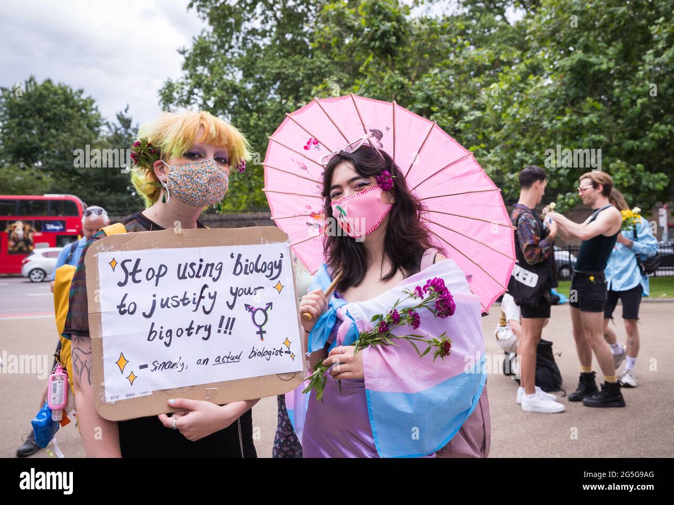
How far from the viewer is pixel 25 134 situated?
134 feet

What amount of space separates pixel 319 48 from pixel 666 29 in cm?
1235

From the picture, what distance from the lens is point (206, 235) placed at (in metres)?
1.69

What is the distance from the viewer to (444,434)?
194 cm

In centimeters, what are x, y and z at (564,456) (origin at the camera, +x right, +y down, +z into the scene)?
(172, 154, 400)

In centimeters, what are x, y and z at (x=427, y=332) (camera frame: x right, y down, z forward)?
(34, 30, 199)

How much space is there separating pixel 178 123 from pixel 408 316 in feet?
3.46

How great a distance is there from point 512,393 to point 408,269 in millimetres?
4298

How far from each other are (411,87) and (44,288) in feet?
54.0

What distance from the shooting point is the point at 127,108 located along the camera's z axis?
128 ft

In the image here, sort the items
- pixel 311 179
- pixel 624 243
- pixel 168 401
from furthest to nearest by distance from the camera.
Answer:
pixel 624 243 → pixel 311 179 → pixel 168 401

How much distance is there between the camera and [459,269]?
6.93ft

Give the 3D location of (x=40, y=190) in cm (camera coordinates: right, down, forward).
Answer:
(-1966, -412, 3512)

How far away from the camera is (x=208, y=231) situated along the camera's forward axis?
1.70 metres

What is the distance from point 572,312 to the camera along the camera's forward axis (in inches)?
218

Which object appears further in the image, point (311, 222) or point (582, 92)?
point (582, 92)

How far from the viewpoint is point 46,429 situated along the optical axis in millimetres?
2247

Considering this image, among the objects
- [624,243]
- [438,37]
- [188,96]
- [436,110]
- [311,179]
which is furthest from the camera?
[188,96]

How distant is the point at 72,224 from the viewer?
25572mm

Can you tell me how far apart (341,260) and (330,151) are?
628 millimetres

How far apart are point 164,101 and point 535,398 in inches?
861

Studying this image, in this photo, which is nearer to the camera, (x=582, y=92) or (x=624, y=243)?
(x=624, y=243)

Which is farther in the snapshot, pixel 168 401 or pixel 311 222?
pixel 311 222
